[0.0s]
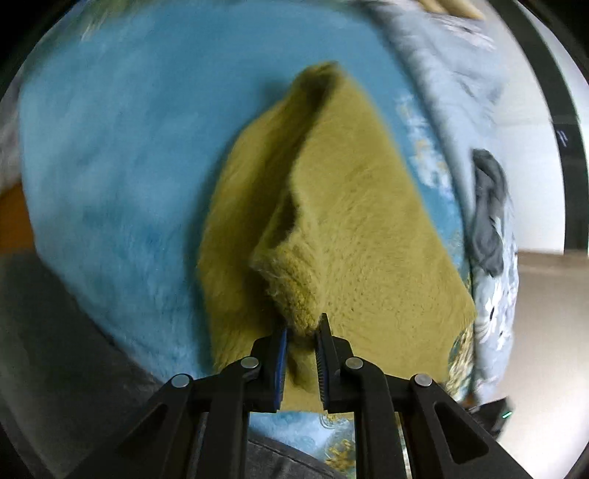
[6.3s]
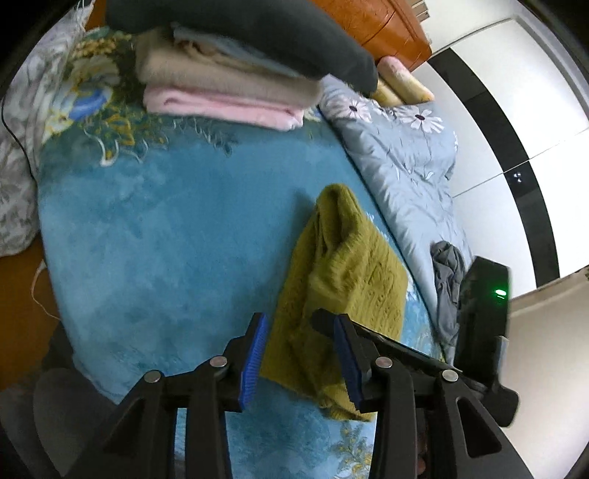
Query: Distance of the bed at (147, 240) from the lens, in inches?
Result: 7.4 in
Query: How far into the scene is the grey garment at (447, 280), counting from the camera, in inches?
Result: 20.8 in
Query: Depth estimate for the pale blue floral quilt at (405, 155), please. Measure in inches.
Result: 25.2 in
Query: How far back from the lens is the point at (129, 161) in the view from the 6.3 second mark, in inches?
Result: 7.5 in
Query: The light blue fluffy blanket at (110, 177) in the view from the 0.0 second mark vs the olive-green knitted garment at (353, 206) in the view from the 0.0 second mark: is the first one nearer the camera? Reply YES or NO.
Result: YES
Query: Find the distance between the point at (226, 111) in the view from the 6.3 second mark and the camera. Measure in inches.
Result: 11.2 in
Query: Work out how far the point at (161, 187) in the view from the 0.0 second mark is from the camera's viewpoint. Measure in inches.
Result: 5.3 in
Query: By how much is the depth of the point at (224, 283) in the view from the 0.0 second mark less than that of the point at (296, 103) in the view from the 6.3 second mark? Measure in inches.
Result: 7.7 in
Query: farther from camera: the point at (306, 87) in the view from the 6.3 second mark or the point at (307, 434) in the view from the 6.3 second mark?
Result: the point at (306, 87) in the view from the 6.3 second mark
